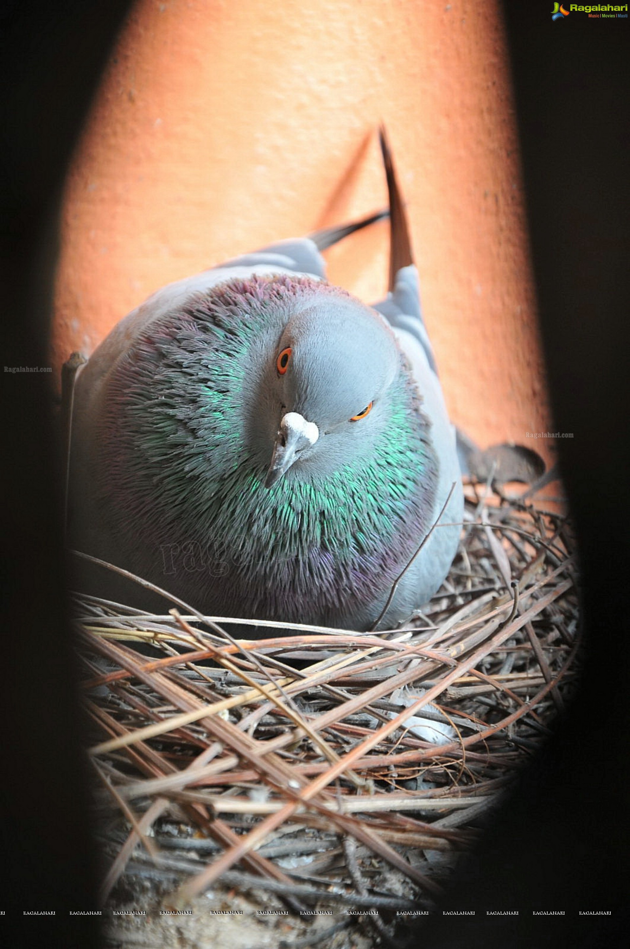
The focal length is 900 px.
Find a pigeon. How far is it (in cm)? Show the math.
Location: (271, 440)
Endpoints: (77, 547), (430, 353)
Size in pixels = √((430 - 77)² + (547 - 353)²) = 403 px
True size ≈ 13.0 cm
Depth = focal length · true size / size in pixels = 900 · 13.0 / 403 = 29.0 cm
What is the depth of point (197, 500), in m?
0.284
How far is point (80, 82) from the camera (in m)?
0.291
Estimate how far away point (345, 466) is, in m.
0.289
